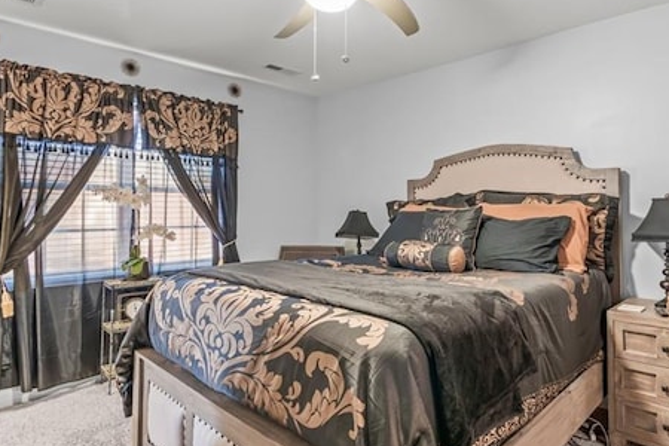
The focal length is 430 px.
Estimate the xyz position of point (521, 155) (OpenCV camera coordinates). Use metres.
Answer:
(1.41, -0.51, 3.15)

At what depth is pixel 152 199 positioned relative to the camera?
3.75 metres

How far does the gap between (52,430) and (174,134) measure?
2228mm

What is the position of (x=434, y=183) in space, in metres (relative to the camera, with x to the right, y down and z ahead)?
(0.88, -0.35, 3.69)

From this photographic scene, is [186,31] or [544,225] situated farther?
[186,31]

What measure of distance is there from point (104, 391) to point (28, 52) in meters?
2.45

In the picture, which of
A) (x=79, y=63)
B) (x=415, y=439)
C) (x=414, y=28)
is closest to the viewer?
(x=415, y=439)

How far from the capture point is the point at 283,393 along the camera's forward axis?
144cm

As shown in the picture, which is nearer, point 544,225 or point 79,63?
point 544,225

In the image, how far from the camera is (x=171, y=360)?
6.81 ft

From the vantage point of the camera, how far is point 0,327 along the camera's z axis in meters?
3.10

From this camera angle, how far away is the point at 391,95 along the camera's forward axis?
4164 millimetres

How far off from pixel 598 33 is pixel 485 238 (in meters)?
1.63

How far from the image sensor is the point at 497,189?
326cm

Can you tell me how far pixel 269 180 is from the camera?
14.9ft

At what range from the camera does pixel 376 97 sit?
4299 millimetres

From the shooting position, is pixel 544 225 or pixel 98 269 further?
pixel 98 269

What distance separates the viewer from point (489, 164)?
3.33 metres

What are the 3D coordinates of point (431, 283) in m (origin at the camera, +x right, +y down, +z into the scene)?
(0.46, 0.28, 2.01)

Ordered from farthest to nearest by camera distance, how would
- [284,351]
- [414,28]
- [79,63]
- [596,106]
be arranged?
[79,63] → [596,106] → [414,28] → [284,351]

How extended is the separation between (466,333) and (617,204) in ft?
6.26

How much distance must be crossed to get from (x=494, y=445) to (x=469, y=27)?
2.61m

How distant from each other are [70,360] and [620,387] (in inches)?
142
